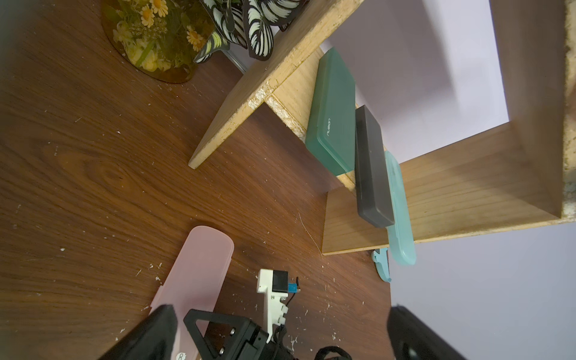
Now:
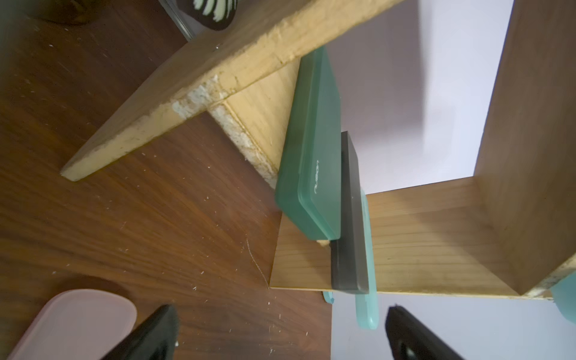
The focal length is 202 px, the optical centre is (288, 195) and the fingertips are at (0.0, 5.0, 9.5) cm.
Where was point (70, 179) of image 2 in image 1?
[192, 168]
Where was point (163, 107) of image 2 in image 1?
[244, 105]
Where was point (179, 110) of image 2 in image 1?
[251, 105]
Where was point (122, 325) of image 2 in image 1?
[227, 250]
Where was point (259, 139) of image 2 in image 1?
[293, 112]
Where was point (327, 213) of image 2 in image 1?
[338, 151]
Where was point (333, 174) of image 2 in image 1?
[344, 130]
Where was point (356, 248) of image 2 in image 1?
[374, 182]
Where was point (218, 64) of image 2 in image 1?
[268, 75]
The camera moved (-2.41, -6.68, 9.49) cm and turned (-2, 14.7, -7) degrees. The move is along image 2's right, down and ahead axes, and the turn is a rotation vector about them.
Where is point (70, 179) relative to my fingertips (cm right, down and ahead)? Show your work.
In image 1: (192, 168)
Lens distortion: small
With the camera's turn undone = (192, 168) rotated by (2, -14.7, 7) degrees = (123, 138)
Parallax in x = 123 − 70 = 53 px
Pixels from centre = 123 − 288 = -165 px
Depth = (focal length × move right − pixels from centre × move ahead) ÷ parallax = (202 × (-2.41) − (-165) × 9.49) ÷ 53 = (-486.82 − (-1565.85)) ÷ 53 = 1079.03 ÷ 53 = 20.4 cm
Right of the camera = (x − centre x) × depth ÷ focal length = (70 − 288) × 20.4 ÷ 202 = -22.0 cm
Down from the camera = (y − centre y) × depth ÷ focal length = (179 − 195) × 20.4 ÷ 202 = -1.6 cm
From the fingertips = (right, down, depth) − fingertips = (-22.0, -1.6, 20.4) − (0.0, 5.0, 9.5) = (-22.0, -6.6, 10.9) cm
Would closing now pinch that exact spot? no
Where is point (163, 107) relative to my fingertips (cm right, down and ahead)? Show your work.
In image 1: (244, 105)
Lens distortion: small, but non-square pixels can throw off triangulation
Depth ≈ 11.6 cm
Right of the camera ≈ -7.2 cm
Down from the camera ≈ -4.7 cm
From the fingertips = (right, down, depth) − fingertips = (-7.2, -4.7, 11.6) − (0.0, 5.0, 9.5) = (-7.2, -9.7, 2.1) cm
Would closing now pinch that exact spot? no
